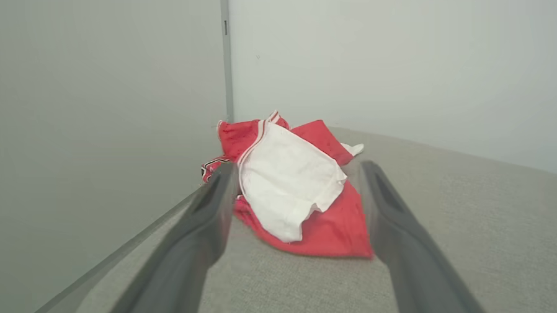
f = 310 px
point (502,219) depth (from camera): 0.31m
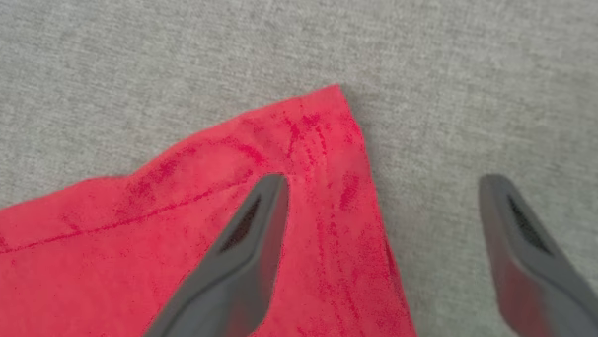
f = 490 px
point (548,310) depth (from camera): 0.07m
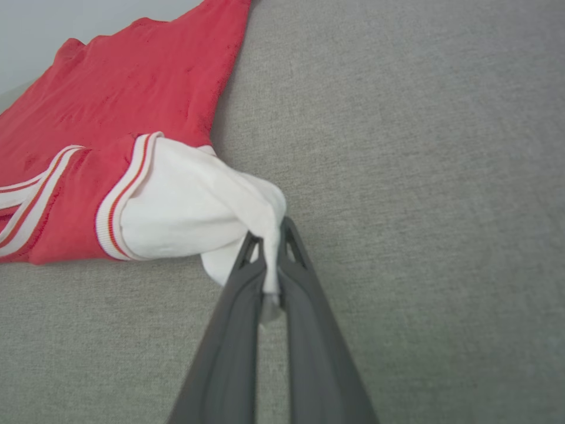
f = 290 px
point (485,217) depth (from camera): 0.14m
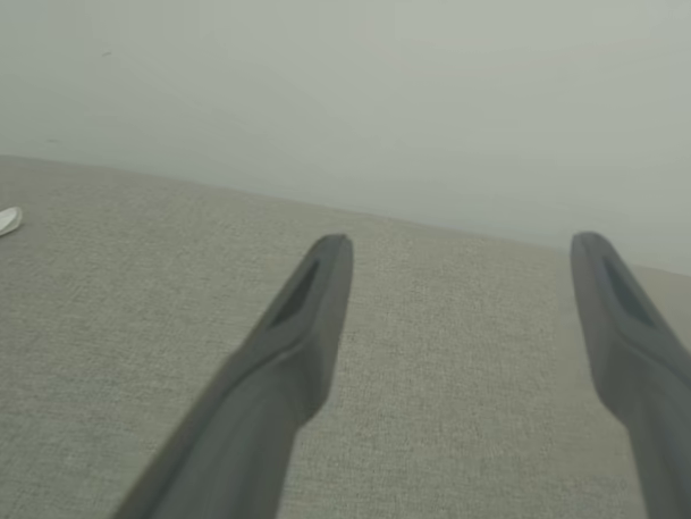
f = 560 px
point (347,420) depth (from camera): 0.28m
